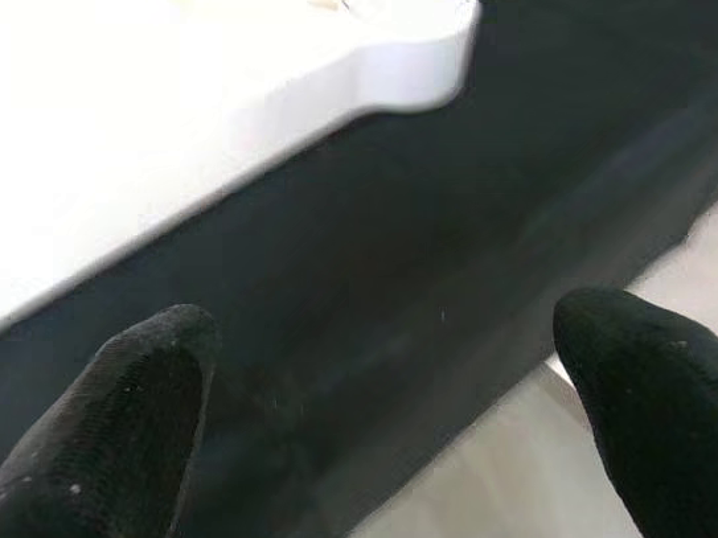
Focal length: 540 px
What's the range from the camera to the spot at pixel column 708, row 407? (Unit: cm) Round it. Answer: 7 cm
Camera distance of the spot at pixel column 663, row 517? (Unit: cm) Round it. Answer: 7 cm
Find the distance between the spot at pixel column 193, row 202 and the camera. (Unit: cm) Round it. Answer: 19 cm
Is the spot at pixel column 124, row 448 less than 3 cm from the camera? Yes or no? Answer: no
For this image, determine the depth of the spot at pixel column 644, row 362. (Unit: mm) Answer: 76 mm
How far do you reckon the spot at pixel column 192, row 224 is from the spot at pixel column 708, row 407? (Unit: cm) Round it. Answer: 16 cm
